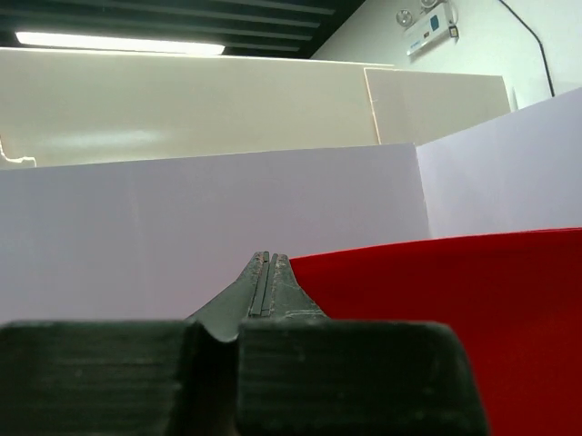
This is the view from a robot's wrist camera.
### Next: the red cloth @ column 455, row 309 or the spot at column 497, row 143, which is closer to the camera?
red cloth @ column 455, row 309

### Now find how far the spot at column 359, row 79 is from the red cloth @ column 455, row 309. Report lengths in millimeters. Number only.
1171

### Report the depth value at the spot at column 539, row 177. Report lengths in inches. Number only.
36

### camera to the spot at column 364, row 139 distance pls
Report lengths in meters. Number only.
1.19

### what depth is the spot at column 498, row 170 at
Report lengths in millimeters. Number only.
980

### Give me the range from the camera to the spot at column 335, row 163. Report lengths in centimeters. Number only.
98

